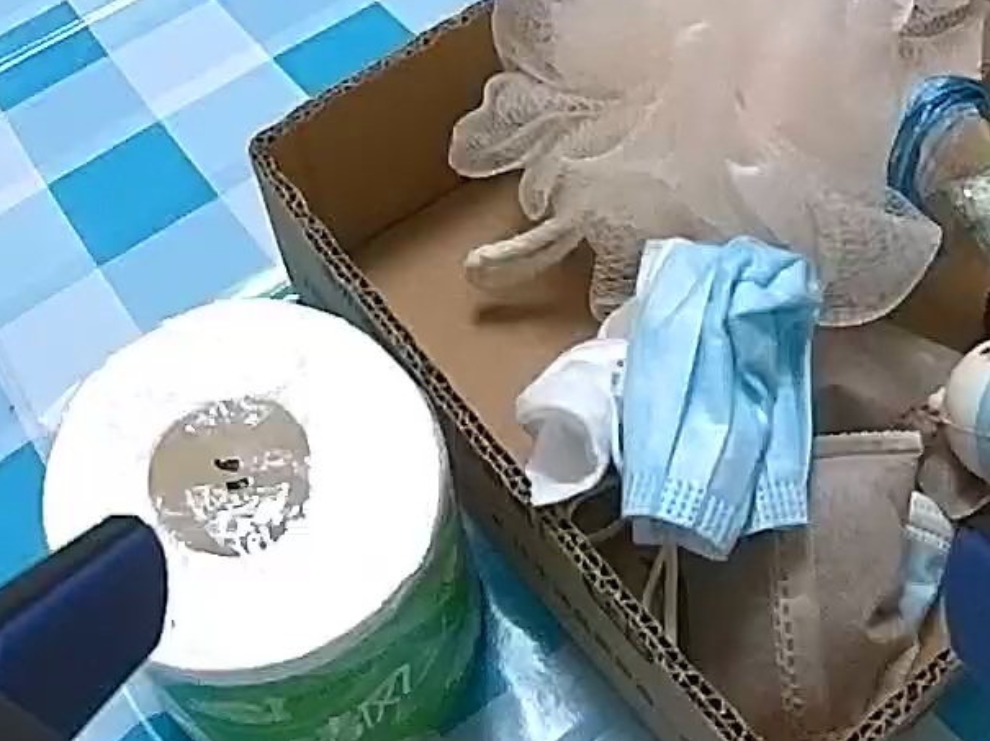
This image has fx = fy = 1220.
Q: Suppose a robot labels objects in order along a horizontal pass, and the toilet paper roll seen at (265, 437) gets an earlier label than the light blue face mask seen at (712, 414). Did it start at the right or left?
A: Left.
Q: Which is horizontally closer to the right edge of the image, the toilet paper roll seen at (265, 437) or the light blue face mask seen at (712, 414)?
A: The light blue face mask.
